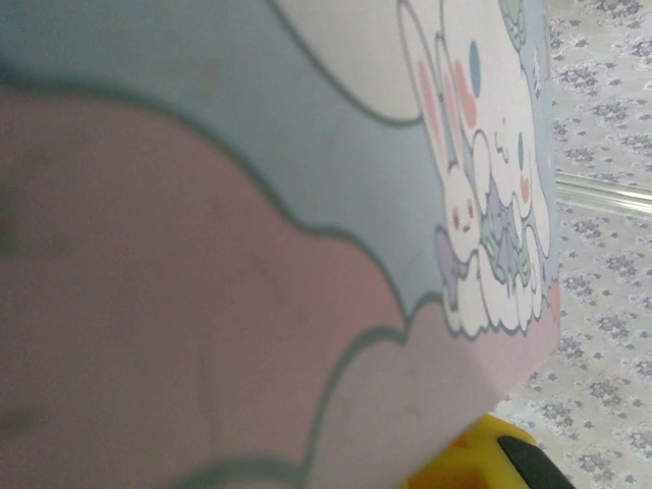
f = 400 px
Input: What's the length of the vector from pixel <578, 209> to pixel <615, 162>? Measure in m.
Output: 0.109 metres
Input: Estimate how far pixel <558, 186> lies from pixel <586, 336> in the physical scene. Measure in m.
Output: 0.288 metres
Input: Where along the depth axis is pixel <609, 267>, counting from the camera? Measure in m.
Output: 0.733 metres
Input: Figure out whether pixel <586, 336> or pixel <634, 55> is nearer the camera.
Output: Pixel <634, 55>
